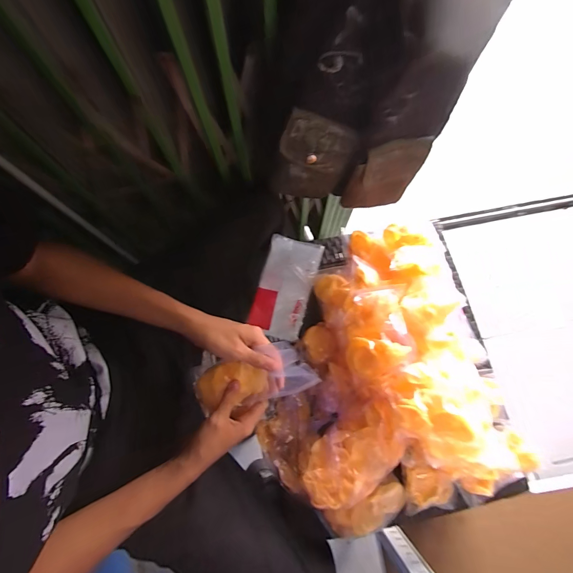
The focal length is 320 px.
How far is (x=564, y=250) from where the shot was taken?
116.2cm

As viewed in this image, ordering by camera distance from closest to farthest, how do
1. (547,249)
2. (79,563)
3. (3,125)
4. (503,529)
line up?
(79,563)
(3,125)
(503,529)
(547,249)

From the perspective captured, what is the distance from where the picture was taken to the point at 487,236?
3.827 feet

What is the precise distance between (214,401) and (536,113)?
1.48 meters

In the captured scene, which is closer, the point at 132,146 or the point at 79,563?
the point at 79,563

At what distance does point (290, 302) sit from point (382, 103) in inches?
14.89

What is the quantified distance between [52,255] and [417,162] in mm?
551

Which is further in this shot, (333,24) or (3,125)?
(3,125)

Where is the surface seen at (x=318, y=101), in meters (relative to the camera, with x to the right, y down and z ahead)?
(0.043, -0.256, 0.449)

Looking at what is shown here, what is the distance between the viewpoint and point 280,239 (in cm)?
69.6

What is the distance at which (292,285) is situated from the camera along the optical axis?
2.147ft

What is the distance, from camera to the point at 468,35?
371mm

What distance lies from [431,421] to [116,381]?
45.8cm

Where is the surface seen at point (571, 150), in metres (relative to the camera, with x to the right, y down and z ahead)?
(1.074, -0.511, 1.224)

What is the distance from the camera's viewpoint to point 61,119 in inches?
19.70

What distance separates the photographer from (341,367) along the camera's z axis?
582 millimetres

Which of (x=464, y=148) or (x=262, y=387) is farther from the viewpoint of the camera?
(x=464, y=148)

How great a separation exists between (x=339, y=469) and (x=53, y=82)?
2.272ft

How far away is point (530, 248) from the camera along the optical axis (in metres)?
1.17

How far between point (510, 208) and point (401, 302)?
3.202ft

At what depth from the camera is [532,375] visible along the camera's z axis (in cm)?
102.8

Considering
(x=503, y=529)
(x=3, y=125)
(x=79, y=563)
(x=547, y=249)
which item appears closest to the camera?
(x=79, y=563)

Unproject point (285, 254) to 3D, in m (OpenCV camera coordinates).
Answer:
(-0.003, -0.067, 0.679)
